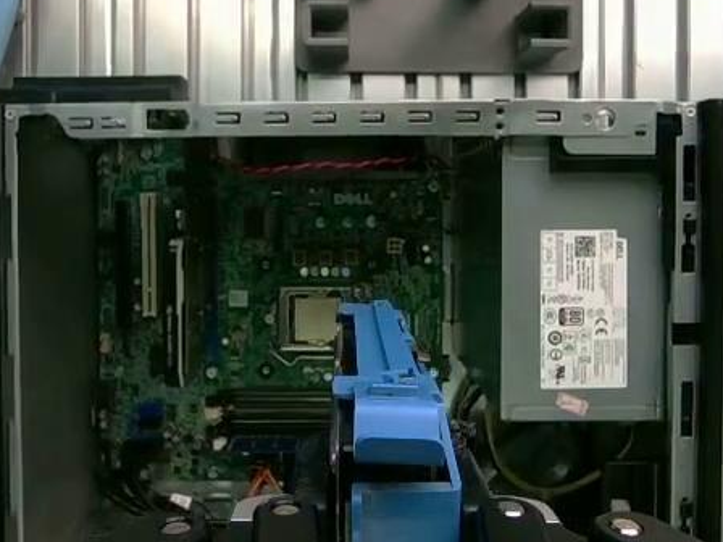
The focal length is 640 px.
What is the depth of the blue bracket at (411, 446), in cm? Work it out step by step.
True size ≈ 2.0 cm
Edges: (353, 452), (450, 443)
Size in pixels = √((450 - 353)² + (452 - 443)²) = 97 px
Distance from the camera = focal length · true size / size in pixels = 640 · 2.0 / 97 = 13.2 cm
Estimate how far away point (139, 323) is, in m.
0.450
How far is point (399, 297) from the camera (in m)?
0.451
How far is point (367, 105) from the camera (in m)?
0.293
